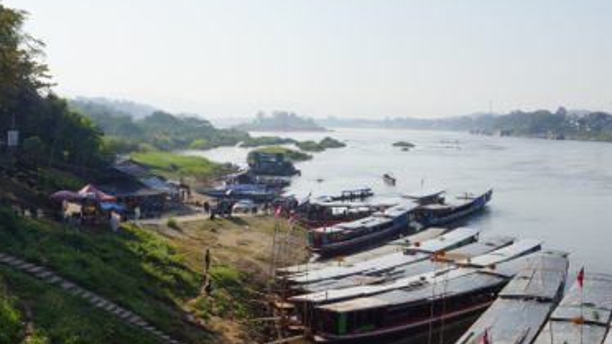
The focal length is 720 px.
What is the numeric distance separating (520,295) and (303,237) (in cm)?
2605

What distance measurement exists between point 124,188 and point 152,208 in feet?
8.38

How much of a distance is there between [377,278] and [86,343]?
18.5 meters

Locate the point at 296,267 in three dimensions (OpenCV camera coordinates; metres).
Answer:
(-0.39, 5.25, 40.78)

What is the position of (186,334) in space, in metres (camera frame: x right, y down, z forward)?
(-3.94, 5.49, 25.70)

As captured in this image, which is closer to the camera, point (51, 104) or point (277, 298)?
point (277, 298)

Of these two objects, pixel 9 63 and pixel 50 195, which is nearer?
pixel 9 63

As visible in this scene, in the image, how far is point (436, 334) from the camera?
3243 centimetres

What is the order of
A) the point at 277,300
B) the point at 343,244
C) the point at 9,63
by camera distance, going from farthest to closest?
the point at 343,244
the point at 277,300
the point at 9,63

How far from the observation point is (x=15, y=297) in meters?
22.1

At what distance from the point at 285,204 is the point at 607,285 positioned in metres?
35.2

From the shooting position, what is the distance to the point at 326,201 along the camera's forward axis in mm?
66138

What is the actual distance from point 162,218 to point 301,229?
35.3ft

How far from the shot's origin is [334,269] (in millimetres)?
38618

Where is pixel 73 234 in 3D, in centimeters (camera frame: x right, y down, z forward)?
(-961, 256, 3212)

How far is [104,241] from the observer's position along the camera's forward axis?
33330 mm

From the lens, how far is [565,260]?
120ft

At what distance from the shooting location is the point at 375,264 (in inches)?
1568

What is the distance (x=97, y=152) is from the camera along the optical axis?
5676cm

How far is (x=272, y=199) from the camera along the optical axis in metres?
68.4

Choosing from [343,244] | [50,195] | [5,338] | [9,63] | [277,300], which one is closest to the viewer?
[5,338]

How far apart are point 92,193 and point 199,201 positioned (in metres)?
28.5
